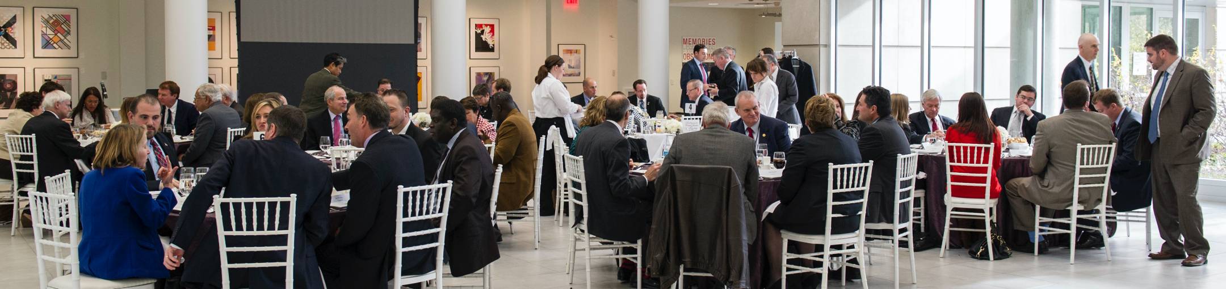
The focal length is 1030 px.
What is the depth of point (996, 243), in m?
6.629
